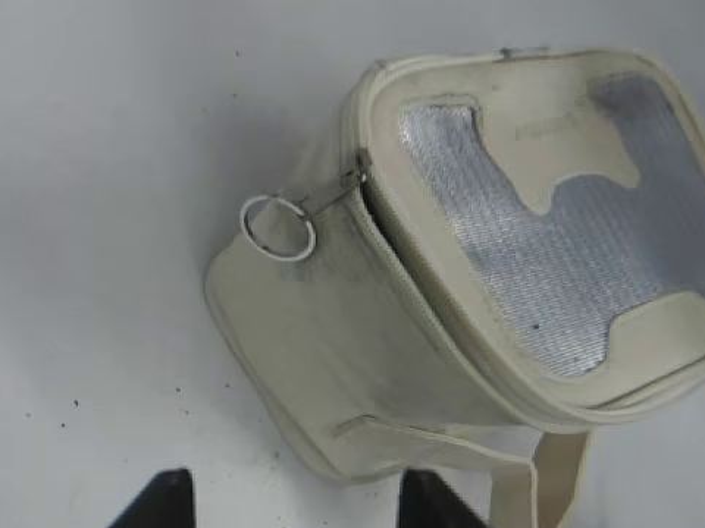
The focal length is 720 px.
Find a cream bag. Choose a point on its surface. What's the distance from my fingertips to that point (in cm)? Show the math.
Where the fingertips would meet: pixel (294, 518), depth ≈ 12.0 cm
Cream bag: pixel (428, 336), depth ≈ 23.1 cm
Forward = object depth - fingertip depth = 23.1 - 12.0 = 11.1 cm
Right of the fingertips ≈ 4.5 cm
Down from the fingertips ≈ -2.9 cm
Distance = √(forward² + right² + down²) = √(11.1² + 4.5² + (-2.9)²) = 12.3 cm
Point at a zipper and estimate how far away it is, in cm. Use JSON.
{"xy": [363, 175], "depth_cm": 23.3}
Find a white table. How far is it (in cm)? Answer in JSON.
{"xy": [0, 220], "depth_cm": 32.2}
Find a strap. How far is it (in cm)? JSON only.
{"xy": [552, 492], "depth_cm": 31.3}
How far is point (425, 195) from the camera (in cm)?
24.2
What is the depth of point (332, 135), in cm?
24.8
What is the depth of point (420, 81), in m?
0.257
